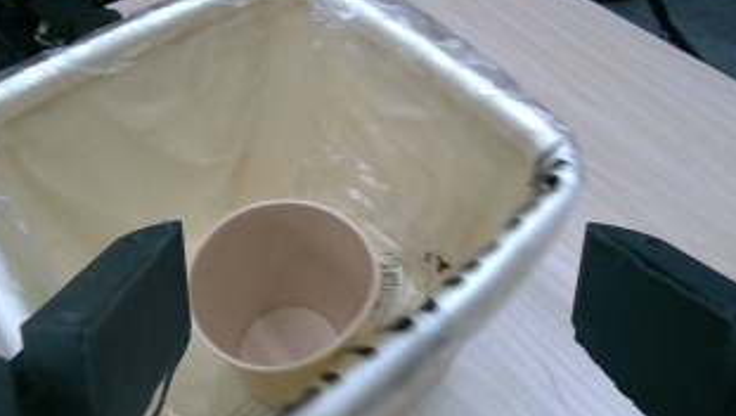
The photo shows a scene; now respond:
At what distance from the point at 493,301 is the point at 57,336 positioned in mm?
104

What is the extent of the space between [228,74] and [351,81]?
5.6 cm

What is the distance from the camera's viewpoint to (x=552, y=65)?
1.382 ft

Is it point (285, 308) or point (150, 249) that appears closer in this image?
point (150, 249)

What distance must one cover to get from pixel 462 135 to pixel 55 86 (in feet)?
0.475

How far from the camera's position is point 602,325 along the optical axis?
3.52 inches

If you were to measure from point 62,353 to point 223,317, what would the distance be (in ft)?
0.599

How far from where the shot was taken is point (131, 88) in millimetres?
195

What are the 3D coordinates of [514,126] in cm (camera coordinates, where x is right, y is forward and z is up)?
(4.5, 16.4, 2.5)

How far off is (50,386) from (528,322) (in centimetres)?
25.9

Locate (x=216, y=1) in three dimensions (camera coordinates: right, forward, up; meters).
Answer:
(-0.060, 0.200, 0.082)

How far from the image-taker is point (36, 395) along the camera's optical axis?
5.9 cm

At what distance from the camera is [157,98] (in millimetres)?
208

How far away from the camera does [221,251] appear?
0.711 ft

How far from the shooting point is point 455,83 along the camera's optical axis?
17.7 centimetres

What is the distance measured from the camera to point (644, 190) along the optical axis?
345 millimetres

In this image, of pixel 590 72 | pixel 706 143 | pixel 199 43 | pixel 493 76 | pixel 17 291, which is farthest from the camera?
pixel 590 72

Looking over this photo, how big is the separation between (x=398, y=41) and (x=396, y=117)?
0.110ft

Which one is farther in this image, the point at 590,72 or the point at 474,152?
the point at 590,72

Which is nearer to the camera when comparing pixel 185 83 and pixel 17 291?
pixel 17 291

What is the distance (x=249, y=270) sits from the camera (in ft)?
0.784

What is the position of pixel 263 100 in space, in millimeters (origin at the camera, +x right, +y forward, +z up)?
(-51, 248, 52)

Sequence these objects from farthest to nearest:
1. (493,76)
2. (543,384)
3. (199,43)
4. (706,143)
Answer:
1. (706,143)
2. (543,384)
3. (199,43)
4. (493,76)
